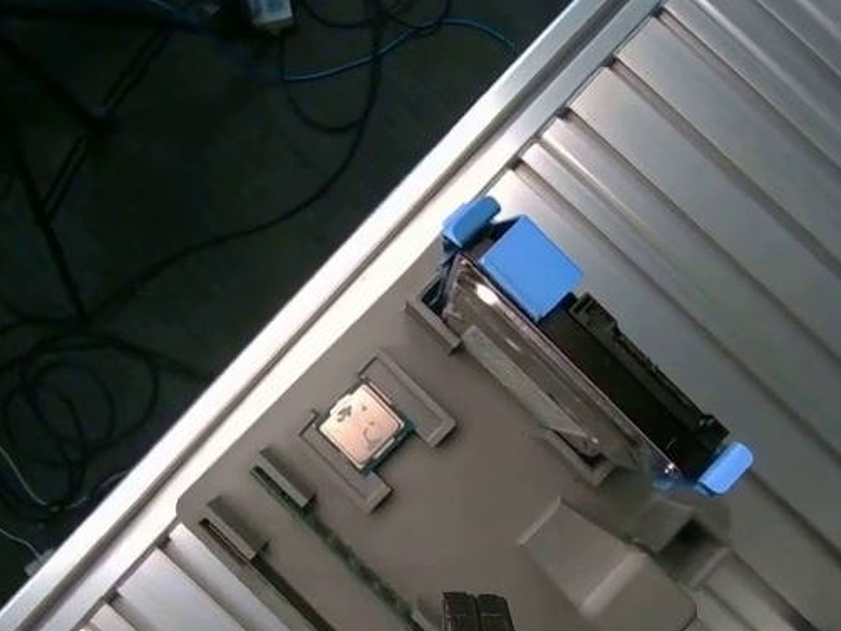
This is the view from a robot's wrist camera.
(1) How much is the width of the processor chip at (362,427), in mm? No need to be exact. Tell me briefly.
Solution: Around 35 millimetres, I'd say.
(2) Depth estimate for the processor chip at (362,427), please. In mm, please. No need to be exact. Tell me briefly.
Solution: Roughly 334 millimetres.
